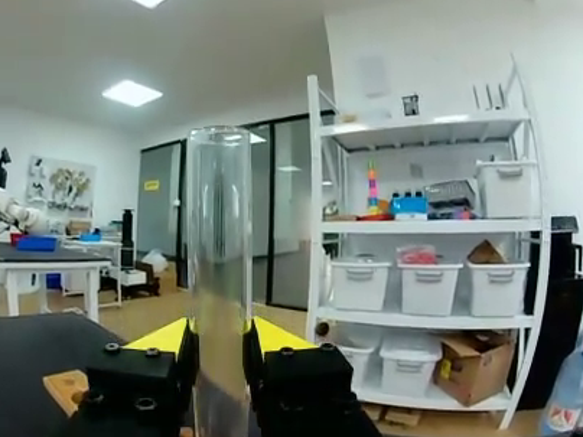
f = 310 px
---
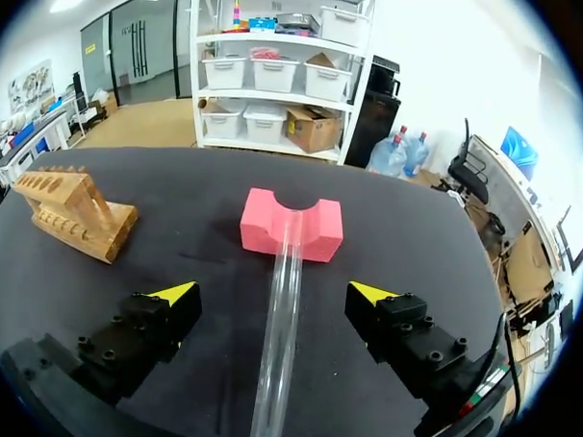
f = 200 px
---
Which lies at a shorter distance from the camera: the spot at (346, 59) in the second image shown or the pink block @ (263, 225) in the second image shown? Comparing how far the spot at (346, 59) in the second image shown and the pink block @ (263, 225) in the second image shown are from the camera, the nearer is the pink block @ (263, 225) in the second image shown.
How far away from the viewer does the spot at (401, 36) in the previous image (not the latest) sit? From where the picture was taken, the spot at (401, 36) in the previous image (not the latest) is about 5.6 feet away.
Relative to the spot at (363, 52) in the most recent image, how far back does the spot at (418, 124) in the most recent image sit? With the spot at (363, 52) in the most recent image set to zero depth, the spot at (418, 124) in the most recent image sits at 2.4 feet.
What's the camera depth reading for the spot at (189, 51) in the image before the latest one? From the lens, the spot at (189, 51) in the image before the latest one is about 8.7 feet away.
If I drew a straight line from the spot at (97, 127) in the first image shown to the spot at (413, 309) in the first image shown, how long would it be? The distance from the spot at (97, 127) in the first image shown to the spot at (413, 309) in the first image shown is 18.5 feet.
